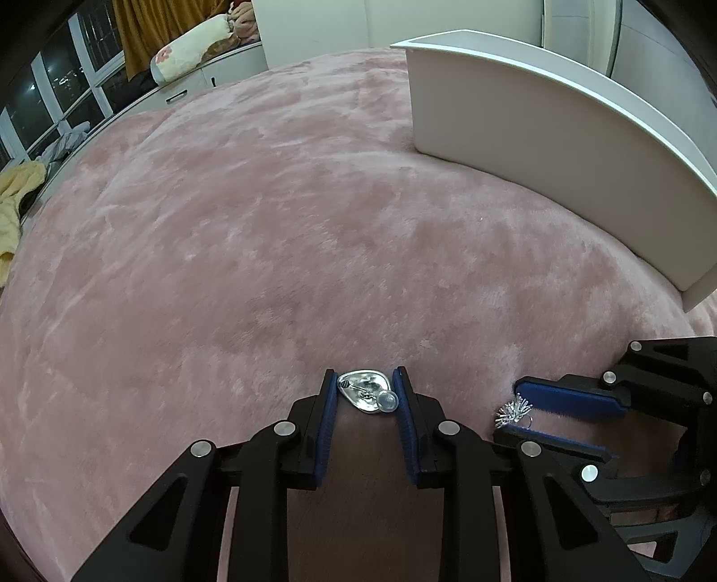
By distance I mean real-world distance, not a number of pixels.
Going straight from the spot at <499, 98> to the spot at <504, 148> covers 40 millimetres.
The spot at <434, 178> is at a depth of 170 millimetres.
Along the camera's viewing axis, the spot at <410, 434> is 76 millimetres out.
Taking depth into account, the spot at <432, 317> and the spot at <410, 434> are 64 millimetres apart.
